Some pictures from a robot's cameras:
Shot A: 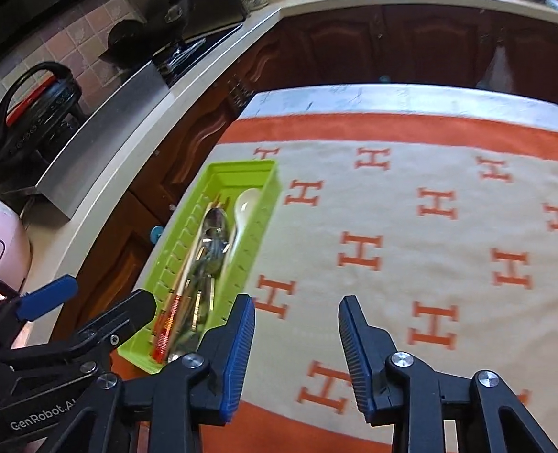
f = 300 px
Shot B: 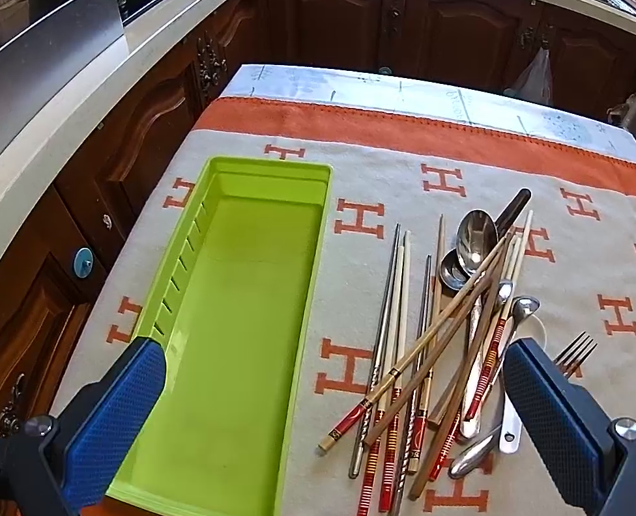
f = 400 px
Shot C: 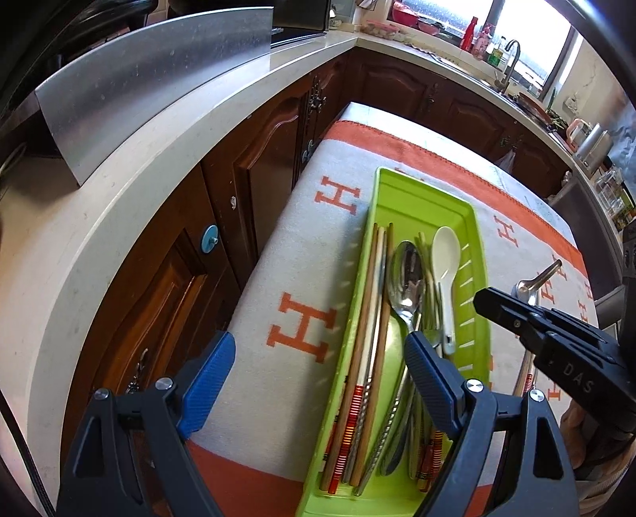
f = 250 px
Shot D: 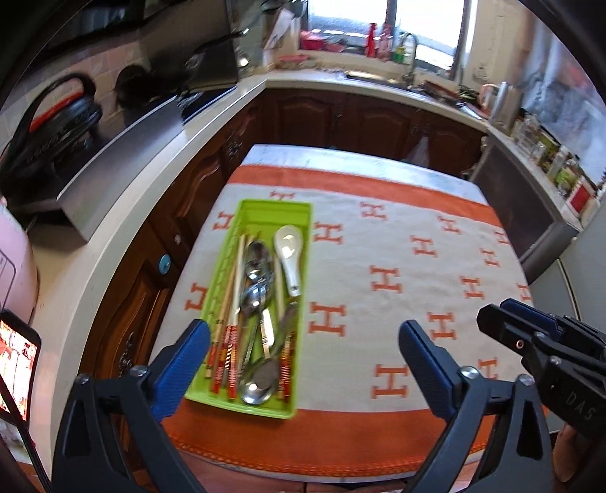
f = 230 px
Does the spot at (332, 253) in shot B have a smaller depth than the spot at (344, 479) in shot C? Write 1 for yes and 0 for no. 0
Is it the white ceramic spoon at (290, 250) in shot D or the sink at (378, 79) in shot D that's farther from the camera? The sink.
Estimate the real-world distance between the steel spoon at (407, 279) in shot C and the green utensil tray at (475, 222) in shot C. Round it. 4 in.
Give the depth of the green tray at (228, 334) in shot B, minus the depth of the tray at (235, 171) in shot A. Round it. -5 in.
